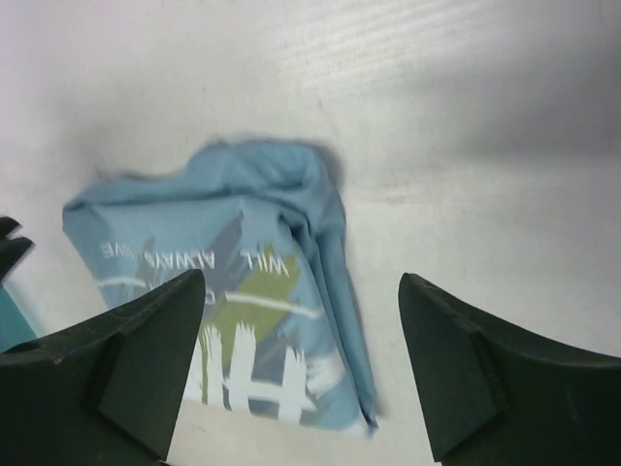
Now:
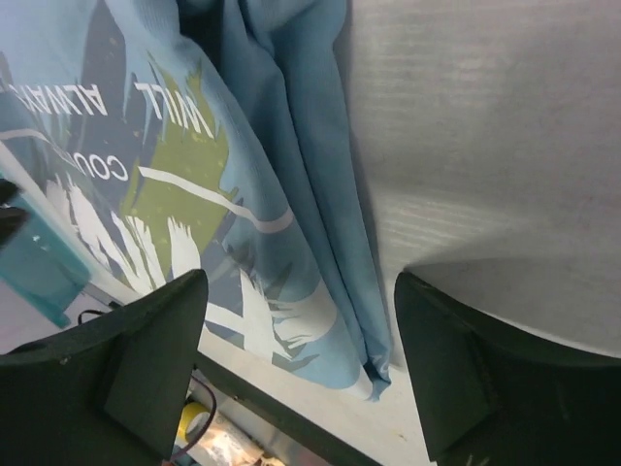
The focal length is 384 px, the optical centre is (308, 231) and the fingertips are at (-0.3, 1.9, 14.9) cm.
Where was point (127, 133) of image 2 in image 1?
[224, 277]
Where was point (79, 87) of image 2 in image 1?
[201, 254]
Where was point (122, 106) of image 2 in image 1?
[227, 263]
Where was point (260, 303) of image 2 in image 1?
[299, 369]
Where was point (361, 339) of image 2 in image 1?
[356, 392]
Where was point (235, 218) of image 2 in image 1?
[291, 316]
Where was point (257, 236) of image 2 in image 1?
[305, 322]
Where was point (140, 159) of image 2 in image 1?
[227, 291]
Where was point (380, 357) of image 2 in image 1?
[369, 407]
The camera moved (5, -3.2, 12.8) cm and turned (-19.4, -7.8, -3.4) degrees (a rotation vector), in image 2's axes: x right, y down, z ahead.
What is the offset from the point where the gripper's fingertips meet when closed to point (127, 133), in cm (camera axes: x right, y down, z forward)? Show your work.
Same point in image 1: (224, 277)
Lens distortion: small
With the camera's turn undone = (224, 277) rotated by (19.4, 7.8, 3.4) degrees = (278, 142)
Disparity in x = 278 - 127 = 151 px
Pixels from centre = 278 - 308 = -30 px
Depth = (focal length * move right - pixels from centre * move ahead) / disparity = (384 * 5 - (-30) * 12.8) / 151 = (1920 - (-384)) / 151 = 2304 / 151 = 15.3 cm
Right of the camera = (x - centre x) * depth / focal length = (127 - 308) * 15.3 / 384 = -7.2 cm
Down from the camera = (y - centre y) * depth / focal length = (133 - 231) * 15.3 / 384 = -3.9 cm
From the fingertips = (right, down, depth) - fingertips = (-7.2, -3.9, 15.3) - (-0.3, 1.9, 14.9) = (-6.9, -5.8, 0.4) cm
Between the fingers? no
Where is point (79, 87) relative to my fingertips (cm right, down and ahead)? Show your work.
Same point in image 1: (201, 254)
Lens distortion: small
With the camera's turn undone = (201, 254) rotated by (19.4, 7.8, 3.4) degrees = (256, 117)
Disparity in x = 256 - 79 = 177 px
Pixels from centre = 256 - 308 = -52 px
Depth = (focal length * move right - pixels from centre * move ahead) / disparity = (384 * 5 - (-52) * 12.8) / 177 = (1920 - (-665.6)) / 177 = 2585.6 / 177 = 14.6 cm
Right of the camera ~ -8.9 cm
Down from the camera ~ -5.6 cm
From the fingertips = (right, down, depth) - fingertips = (-8.9, -5.6, 14.6) - (-0.3, 1.9, 14.9) = (-8.6, -7.5, -0.3) cm
Between the fingers? no
